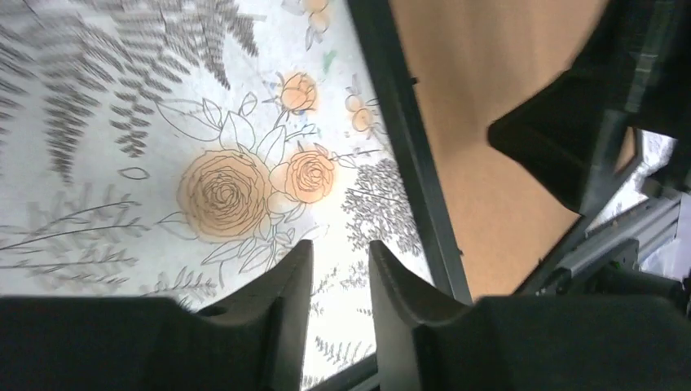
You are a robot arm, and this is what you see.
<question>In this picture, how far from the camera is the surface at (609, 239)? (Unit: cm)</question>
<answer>About 41.0 centimetres.</answer>
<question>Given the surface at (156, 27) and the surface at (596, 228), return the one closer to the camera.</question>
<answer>The surface at (156, 27).</answer>
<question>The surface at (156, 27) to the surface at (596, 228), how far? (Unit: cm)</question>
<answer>About 44.2 centimetres.</answer>
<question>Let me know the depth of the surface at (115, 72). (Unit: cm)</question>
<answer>About 12.2 centimetres.</answer>
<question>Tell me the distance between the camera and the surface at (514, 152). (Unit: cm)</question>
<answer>About 20.0 centimetres.</answer>
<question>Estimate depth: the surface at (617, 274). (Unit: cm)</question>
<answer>About 38.2 centimetres.</answer>
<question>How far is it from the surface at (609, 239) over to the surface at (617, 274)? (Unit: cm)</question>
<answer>About 4.6 centimetres.</answer>
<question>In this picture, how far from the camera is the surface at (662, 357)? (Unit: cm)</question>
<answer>About 3.0 centimetres.</answer>
